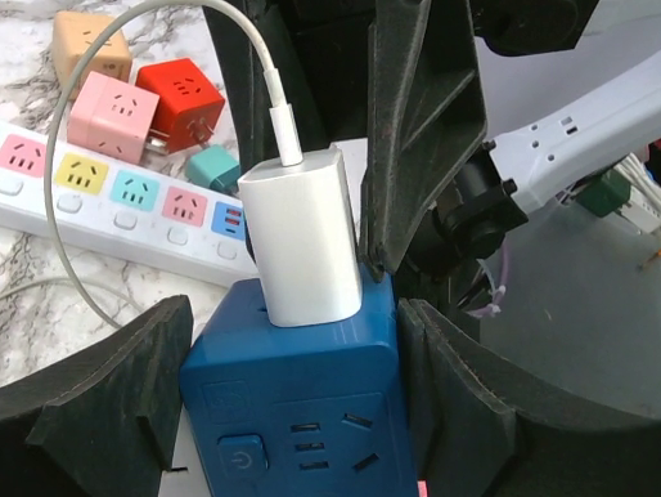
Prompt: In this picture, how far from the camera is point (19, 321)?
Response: roughly 344 mm

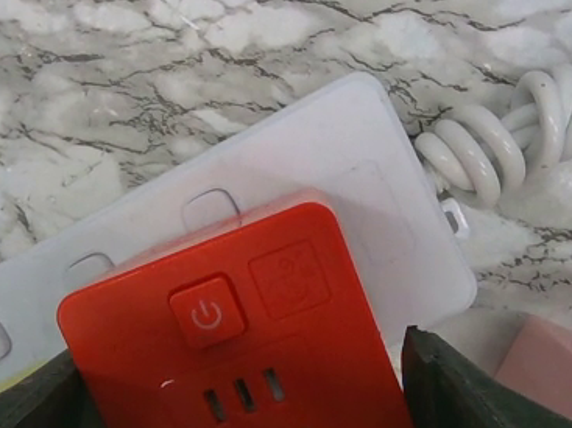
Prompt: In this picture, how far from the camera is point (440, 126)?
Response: roughly 185 mm

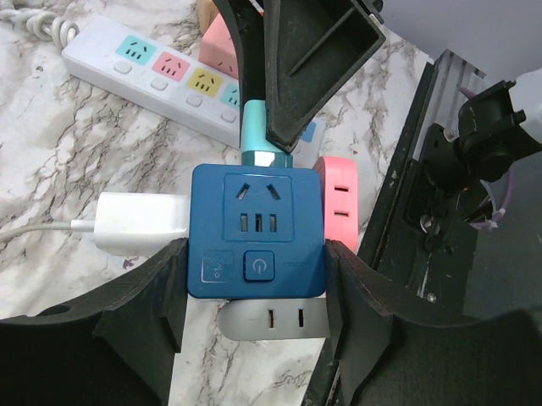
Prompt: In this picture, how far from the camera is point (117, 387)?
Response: roughly 76 mm

